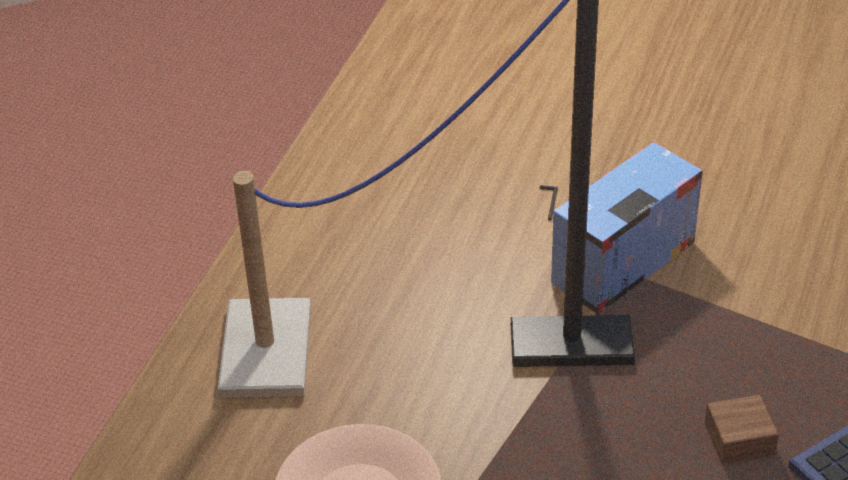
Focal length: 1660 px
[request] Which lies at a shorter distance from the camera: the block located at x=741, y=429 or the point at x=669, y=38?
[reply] the block located at x=741, y=429
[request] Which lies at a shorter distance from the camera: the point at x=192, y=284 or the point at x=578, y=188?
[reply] the point at x=578, y=188
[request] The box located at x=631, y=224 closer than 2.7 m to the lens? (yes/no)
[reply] yes
